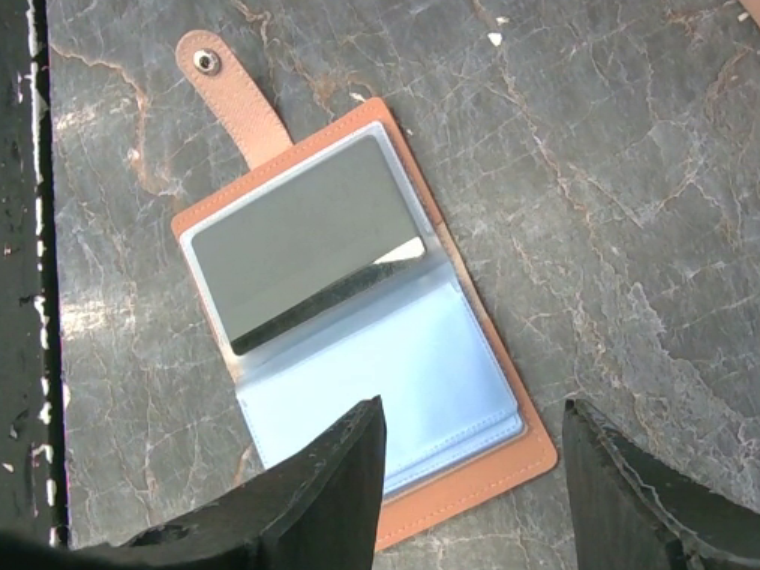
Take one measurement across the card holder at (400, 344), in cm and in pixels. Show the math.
True size: about 21.1 cm
Opposite edges: (203, 31), (441, 521)
Size in pixels = sqrt((441 - 203)^2 + (521 - 31)^2) = 545 px
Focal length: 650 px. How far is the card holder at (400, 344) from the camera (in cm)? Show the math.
Depth = focal length * true size / size in pixels = 650 * 21.1 / 545 = 25.2 cm
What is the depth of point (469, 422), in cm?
23.1
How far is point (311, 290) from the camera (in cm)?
24.8
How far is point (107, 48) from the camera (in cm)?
29.4
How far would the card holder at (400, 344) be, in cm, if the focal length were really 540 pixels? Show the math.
Depth = focal length * true size / size in pixels = 540 * 21.1 / 545 = 20.9 cm
